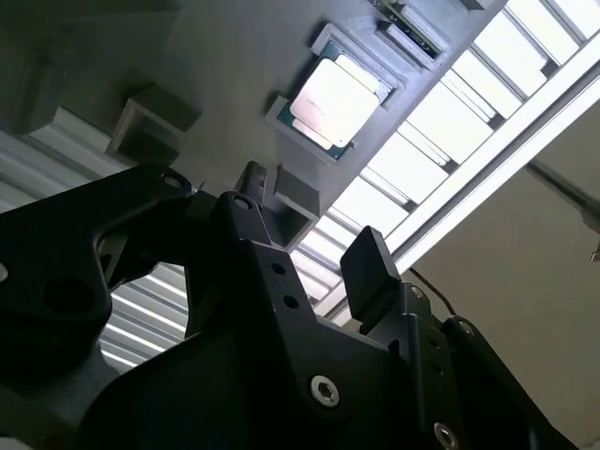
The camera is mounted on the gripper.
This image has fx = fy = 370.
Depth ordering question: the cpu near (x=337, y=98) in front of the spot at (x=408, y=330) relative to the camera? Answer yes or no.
no
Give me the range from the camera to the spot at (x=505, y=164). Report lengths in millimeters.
approximately 257 millimeters
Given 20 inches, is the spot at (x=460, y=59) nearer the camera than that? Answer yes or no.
yes
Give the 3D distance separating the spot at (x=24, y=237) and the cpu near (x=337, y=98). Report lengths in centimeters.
approximately 18 centimeters
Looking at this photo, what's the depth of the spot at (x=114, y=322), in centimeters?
approximately 34 centimeters
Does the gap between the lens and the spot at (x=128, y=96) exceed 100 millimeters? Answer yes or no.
yes
